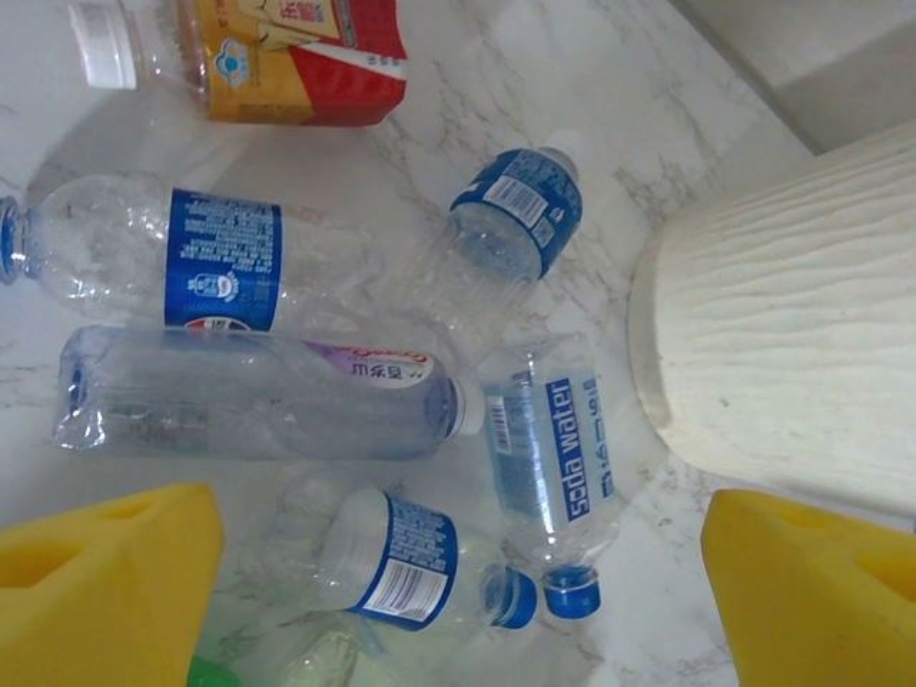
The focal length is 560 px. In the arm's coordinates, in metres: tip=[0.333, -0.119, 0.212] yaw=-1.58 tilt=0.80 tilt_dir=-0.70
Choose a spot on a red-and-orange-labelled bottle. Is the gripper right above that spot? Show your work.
Red-and-orange-labelled bottle: at (295, 52)
Going straight down, the gripper lands at: (250, 434)
Error right in the image ≈ 0.009 m
Error up in the image ≈ 0.160 m
Image right, in the arm's axes = (cos(yaw), sin(yaw)) = (cos(-1.58), sin(-1.58)) = (-0.009, -1.000)
Image up, in the arm's axes = (-sin(yaw), cos(yaw)) = (1.000, -0.009)
Move = error right * image right + error up * image up = 0.009 * (-0.009, -1.000) + 0.160 * (1.000, -0.009) = (0.160, -0.010) m
Target = tip + move = (0.333, -0.119) + (0.160, -0.010) = (0.493, -0.129) m
Distance to move = sqrt(0.160^2 + (-0.010)^2) = 0.160 m
Lined up (within 0.02 m)? 0.160 >= 0.02, so no
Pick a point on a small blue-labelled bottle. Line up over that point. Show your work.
Small blue-labelled bottle: at (408, 558)
Going straight down, the gripper lands at: (250, 434)
Error right in the image ≈ 0.065 m
Error up in the image ≈ -0.055 m
Image right, in the arm's axes = (cos(yaw), sin(yaw)) = (cos(-1.58), sin(-1.58)) = (-0.009, -1.000)
Image up, in the arm's axes = (-sin(yaw), cos(yaw)) = (1.000, -0.009)
Move = error right * image right + error up * image up = 0.065 * (-0.009, -1.000) + (-0.055) * (1.000, -0.009) = (-0.056, -0.065) m
Target = tip + move = (0.333, -0.119) + (-0.056, -0.065) = (0.277, -0.184) m
Distance to move = sqrt((-0.056)^2 + (-0.065)^2) = 0.086 m
Lined up before the move (within 0.02 m)? 0.086 >= 0.02, so no
